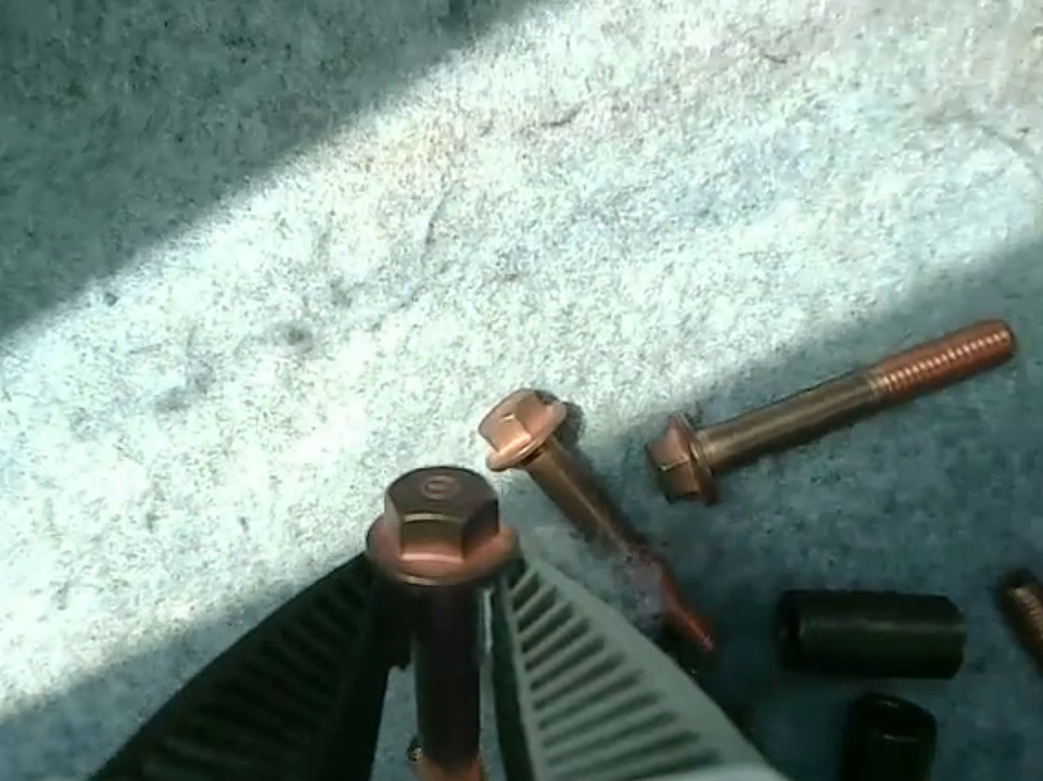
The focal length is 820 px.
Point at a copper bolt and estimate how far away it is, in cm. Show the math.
Pixel: (687, 458)
Edge pixels: (654, 470), (990, 368)
Size in pixels = √((990 − 654)² + (470 − 368)²) = 351 px
True size ≈ 7.1 cm
Depth = focal length × true size / size in pixels = 820 × 7.1 / 351 = 16.6 cm
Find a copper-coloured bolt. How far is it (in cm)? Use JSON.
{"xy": [520, 425], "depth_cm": 16.8}
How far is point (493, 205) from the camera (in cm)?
17.5
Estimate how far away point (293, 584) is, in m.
0.20
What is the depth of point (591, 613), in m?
0.11
